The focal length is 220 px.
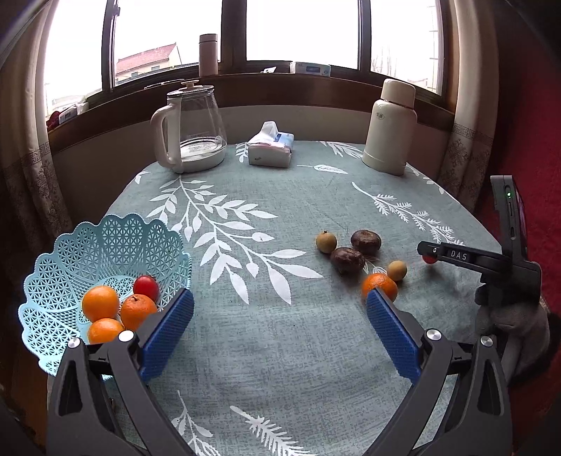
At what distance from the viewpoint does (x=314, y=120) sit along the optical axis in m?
0.687

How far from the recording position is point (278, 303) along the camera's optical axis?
8.47 inches

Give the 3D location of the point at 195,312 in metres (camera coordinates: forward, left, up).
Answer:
(0.196, 0.084, -0.083)

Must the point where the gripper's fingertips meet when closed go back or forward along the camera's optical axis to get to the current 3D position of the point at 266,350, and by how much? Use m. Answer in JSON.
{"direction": "forward", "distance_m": 0.039}

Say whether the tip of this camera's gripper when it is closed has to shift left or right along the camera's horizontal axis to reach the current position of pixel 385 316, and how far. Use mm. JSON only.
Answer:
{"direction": "right", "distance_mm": 52}

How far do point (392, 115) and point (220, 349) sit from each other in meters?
0.554

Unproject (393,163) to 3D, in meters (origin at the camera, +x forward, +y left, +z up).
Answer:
(0.479, -0.296, 0.170)

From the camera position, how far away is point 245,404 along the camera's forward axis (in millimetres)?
131

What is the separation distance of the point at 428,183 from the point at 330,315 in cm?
47.6

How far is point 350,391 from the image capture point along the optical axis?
0.456 feet

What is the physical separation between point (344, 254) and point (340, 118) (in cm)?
65.2

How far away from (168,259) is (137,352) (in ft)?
0.562

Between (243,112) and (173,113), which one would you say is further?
(243,112)

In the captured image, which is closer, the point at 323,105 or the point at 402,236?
the point at 402,236

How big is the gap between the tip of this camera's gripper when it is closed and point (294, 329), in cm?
8.4

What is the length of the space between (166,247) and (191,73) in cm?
73.3

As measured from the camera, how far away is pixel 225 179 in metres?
0.404

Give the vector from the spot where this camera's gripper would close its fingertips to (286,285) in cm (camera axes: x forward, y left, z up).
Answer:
(10.1, -0.9, -2.6)

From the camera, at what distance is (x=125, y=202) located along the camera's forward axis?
0.328 meters

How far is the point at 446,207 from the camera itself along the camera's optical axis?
380 mm

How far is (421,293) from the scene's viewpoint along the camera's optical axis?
0.218 metres

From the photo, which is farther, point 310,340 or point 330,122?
point 330,122

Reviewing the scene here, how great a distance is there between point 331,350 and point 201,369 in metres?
0.117

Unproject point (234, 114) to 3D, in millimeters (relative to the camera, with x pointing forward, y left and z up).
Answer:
(635, 146, 383)

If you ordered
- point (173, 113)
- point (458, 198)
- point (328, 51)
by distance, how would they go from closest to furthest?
point (173, 113), point (328, 51), point (458, 198)

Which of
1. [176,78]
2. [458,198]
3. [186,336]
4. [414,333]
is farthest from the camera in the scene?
[458,198]

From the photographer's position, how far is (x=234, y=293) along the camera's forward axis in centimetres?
22.0
